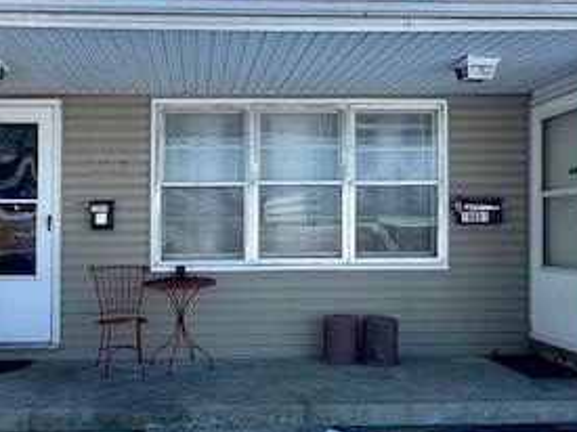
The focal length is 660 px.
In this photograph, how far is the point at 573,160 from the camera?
5.19 meters

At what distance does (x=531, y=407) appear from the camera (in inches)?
163

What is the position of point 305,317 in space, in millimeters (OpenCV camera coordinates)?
(155, 902, 5735)

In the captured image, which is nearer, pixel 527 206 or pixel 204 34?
pixel 204 34

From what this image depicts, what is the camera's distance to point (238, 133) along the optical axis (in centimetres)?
596

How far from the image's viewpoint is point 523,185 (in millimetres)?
5790

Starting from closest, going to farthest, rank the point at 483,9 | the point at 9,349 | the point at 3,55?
the point at 483,9 < the point at 3,55 < the point at 9,349

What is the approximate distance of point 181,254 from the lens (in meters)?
5.87

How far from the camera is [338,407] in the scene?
4126 millimetres

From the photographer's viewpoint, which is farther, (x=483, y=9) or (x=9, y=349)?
(x=9, y=349)

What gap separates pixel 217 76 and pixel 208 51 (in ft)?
2.20

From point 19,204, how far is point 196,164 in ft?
4.99

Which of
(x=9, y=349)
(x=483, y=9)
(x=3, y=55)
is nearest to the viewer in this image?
(x=483, y=9)

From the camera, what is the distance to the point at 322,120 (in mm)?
5978

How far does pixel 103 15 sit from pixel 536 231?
3838 millimetres

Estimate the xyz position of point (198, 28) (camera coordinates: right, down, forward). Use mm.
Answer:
(-520, -1093, 4065)

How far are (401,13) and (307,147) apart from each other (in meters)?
2.14

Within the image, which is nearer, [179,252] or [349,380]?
[349,380]

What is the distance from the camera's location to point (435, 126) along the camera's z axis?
590 cm

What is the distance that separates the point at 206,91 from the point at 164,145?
611mm

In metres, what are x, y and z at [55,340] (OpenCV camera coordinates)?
(-1.97, 1.08, 5.69)

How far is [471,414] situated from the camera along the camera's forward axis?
412 cm

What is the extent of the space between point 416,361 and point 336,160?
1908 millimetres
